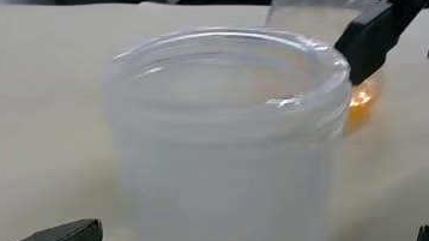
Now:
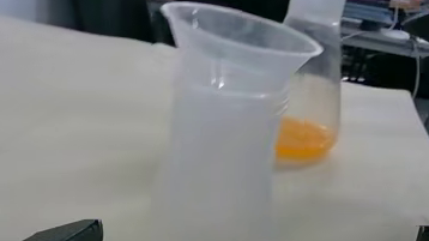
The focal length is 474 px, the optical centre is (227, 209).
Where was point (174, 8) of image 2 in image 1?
moved
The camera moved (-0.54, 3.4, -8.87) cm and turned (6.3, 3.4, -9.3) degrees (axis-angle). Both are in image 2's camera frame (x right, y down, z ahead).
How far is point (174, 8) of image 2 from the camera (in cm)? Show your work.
Match in image 1: it moved, so can't triangulate
Estimated depth ≈ 16.6 cm
